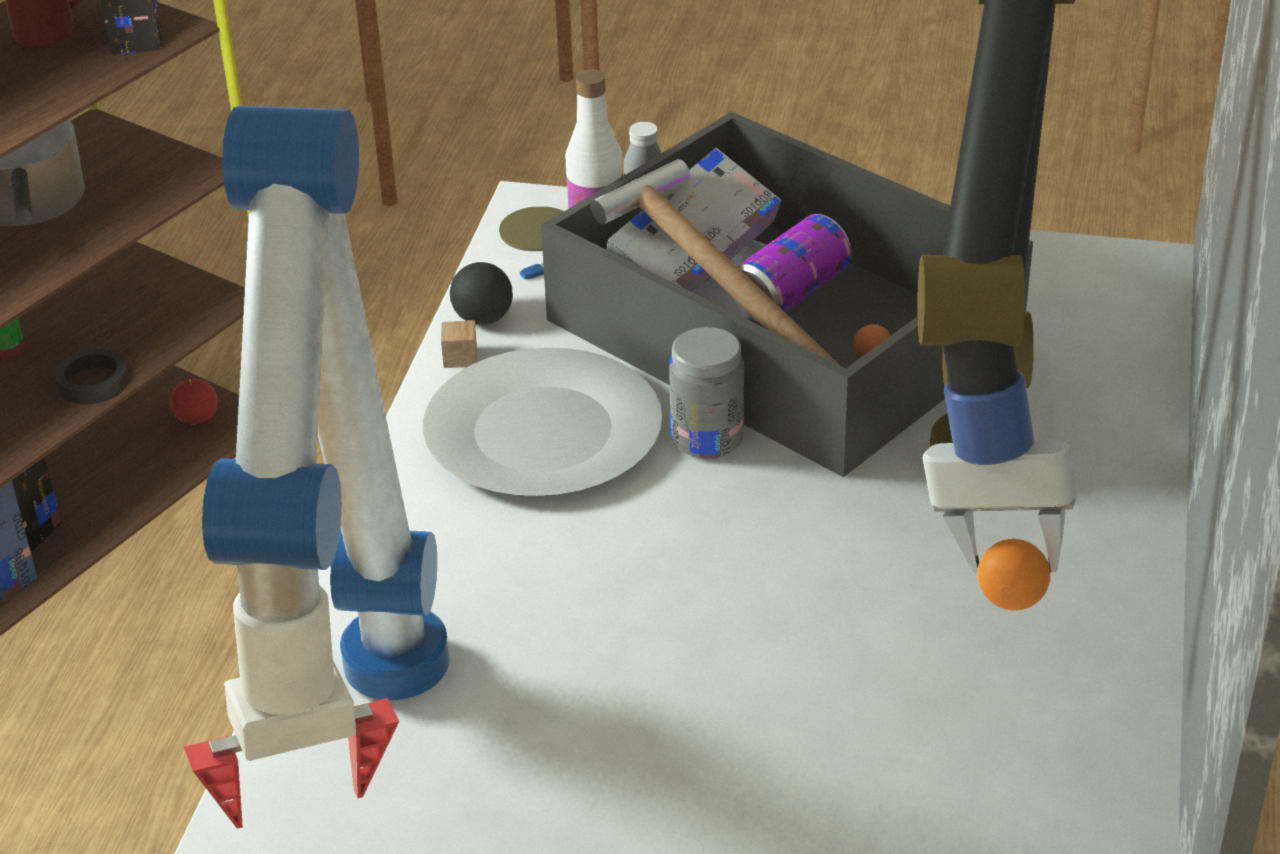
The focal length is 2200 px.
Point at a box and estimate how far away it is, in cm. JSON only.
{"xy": [711, 210], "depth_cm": 228.5}
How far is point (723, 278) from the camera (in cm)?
218.6
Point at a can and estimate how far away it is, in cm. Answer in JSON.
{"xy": [799, 261], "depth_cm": 220.6}
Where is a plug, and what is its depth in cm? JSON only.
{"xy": [532, 271], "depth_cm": 239.7}
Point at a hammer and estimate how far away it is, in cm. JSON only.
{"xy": [698, 246], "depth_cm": 220.5}
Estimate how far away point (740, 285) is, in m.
2.17
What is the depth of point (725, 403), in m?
2.10
